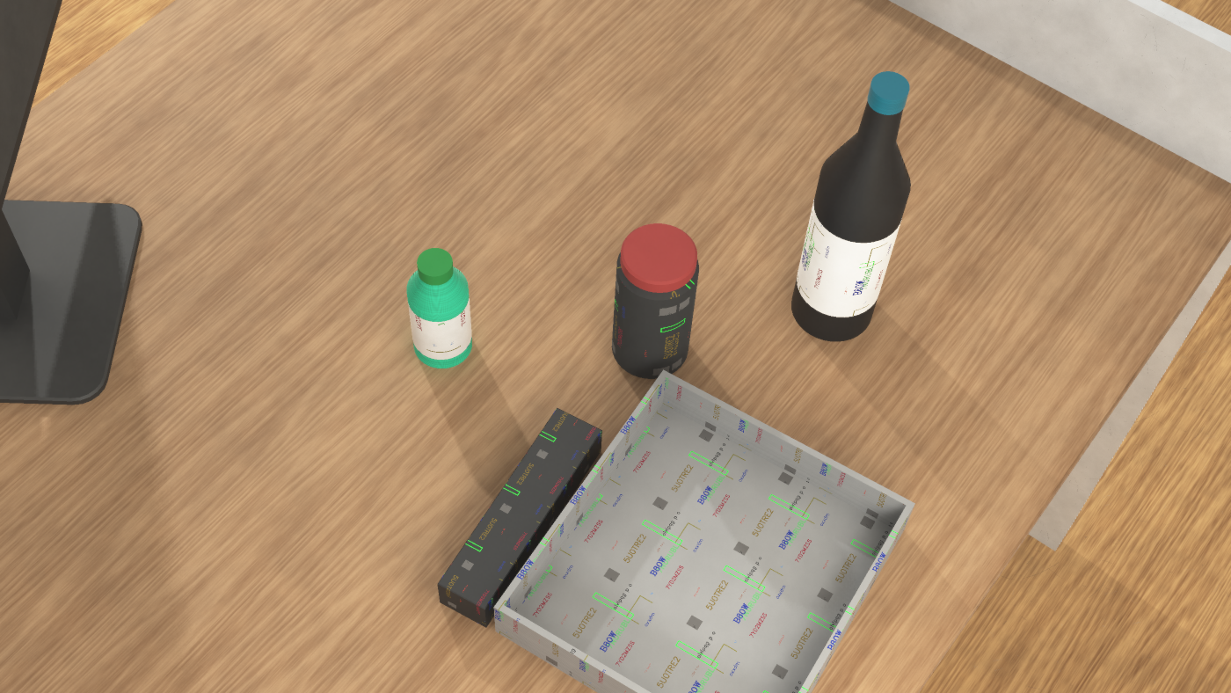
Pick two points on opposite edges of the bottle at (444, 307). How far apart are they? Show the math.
Physical size: about 5.1 cm
Edge pixels: (409, 311), (468, 305)
Size in pixels = sqrt((468 - 409)^2 + (311 - 305)^2) = 59 px
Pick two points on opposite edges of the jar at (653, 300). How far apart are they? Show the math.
Physical size: about 6.8 cm
Edge pixels: (614, 298), (694, 303)
Size in pixels = sqrt((694 - 614)^2 + (303 - 298)^2) = 80 px
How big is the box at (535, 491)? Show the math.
Physical size: about 19.5 cm
Edge pixels: (458, 611), (581, 420)
Size in pixels = sqrt((581 - 458)^2 + (611 - 420)^2) = 227 px
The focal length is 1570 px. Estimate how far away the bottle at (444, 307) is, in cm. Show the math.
Distance = focal length * physical size / size in pixels = 1570 * 5.1 / 59 = 135.7 cm
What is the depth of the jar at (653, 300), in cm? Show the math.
Distance = focal length * physical size / size in pixels = 1570 * 6.8 / 80 = 133.4 cm
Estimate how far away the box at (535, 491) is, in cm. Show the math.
Distance = focal length * physical size / size in pixels = 1570 * 19.5 / 227 = 134.9 cm
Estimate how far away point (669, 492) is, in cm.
135.1
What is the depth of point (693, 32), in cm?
165.6
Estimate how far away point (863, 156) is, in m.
1.265
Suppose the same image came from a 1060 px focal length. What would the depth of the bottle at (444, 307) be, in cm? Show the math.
Distance = focal length * physical size / size in pixels = 1060 * 5.1 / 59 = 91.6 cm
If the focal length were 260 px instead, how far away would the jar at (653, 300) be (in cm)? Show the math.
Distance = focal length * physical size / size in pixels = 260 * 6.8 / 80 = 22.1 cm
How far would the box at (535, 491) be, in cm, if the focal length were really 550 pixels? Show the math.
Distance = focal length * physical size / size in pixels = 550 * 19.5 / 227 = 47.2 cm
